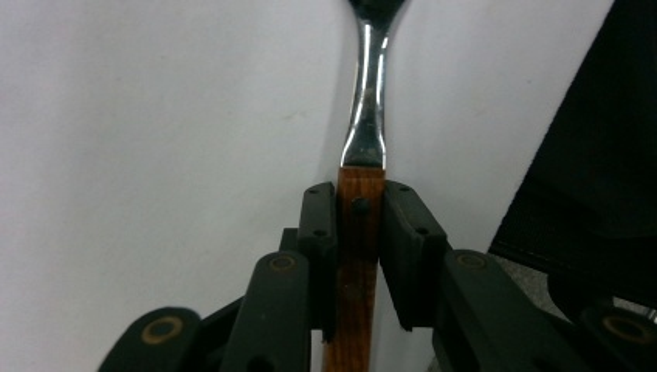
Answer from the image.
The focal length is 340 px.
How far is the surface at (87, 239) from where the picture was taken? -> 11.5 cm
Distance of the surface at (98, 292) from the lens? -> 11.9 cm
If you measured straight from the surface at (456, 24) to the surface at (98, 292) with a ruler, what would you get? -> 14.9 cm
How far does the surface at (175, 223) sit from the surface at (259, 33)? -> 6.8 cm
